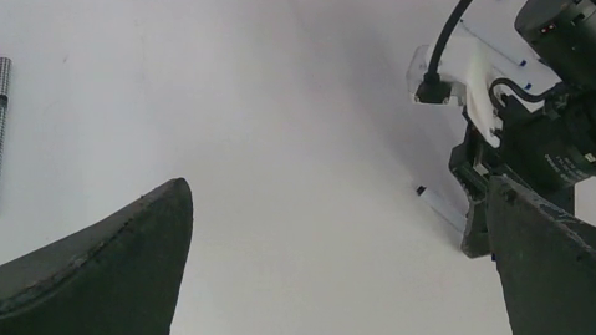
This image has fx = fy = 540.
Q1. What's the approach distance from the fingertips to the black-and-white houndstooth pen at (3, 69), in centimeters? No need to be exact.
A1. 21

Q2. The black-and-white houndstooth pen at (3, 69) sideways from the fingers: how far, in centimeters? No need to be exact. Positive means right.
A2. -26

